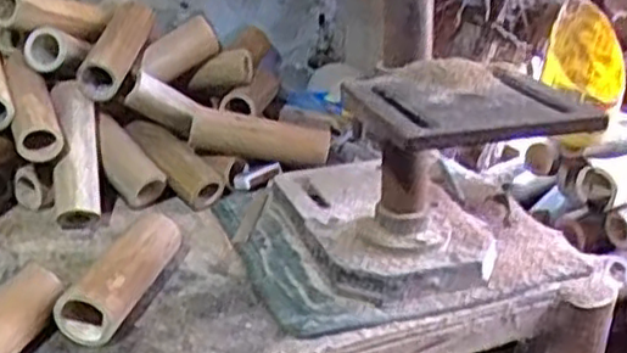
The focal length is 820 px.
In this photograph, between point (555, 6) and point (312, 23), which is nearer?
point (555, 6)

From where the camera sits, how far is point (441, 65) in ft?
2.422

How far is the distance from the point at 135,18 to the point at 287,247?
0.397m

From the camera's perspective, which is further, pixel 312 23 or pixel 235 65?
pixel 312 23

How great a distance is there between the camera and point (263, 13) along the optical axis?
4.355 ft

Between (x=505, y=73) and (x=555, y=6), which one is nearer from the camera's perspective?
(x=505, y=73)

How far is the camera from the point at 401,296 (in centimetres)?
80.9

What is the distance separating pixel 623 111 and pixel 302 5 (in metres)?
0.522

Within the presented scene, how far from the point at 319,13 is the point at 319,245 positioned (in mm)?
597

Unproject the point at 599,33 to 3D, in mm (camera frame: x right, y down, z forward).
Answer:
(337, -170, 1006)

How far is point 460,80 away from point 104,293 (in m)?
0.373

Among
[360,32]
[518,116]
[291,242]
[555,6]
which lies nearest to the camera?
[518,116]

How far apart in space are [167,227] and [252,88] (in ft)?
1.027

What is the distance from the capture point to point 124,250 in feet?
2.699

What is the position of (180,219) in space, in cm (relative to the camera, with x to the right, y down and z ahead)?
(-16.5, 5.4, 101.4)

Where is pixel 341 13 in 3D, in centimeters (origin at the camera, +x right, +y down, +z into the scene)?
(4.5, -26.6, 134.8)

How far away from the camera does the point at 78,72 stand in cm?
99.4

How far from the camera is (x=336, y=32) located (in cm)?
138.6

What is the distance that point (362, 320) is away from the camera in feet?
2.614

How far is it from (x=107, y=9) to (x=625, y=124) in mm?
715

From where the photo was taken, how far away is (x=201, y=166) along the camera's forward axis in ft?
3.469

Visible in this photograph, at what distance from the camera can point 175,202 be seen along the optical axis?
1025mm

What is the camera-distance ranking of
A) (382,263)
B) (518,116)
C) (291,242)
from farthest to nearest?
(291,242) → (382,263) → (518,116)
